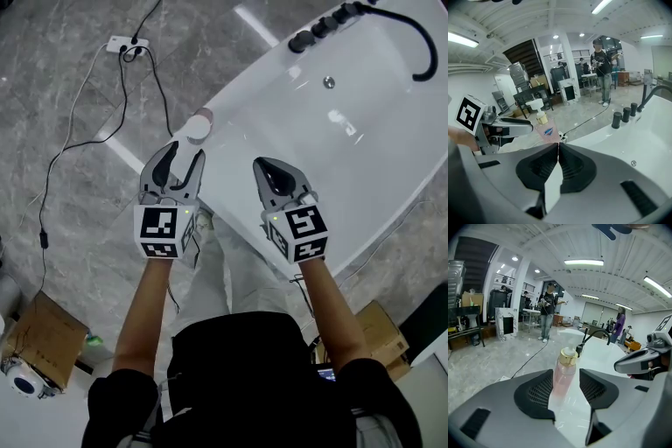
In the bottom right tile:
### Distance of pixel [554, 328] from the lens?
140.4 in.

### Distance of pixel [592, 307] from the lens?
177.1 in.

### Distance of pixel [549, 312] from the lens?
66.5 in.

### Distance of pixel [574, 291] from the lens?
165.2 in.

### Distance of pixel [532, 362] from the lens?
42.2 in.

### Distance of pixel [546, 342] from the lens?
74.7 in.

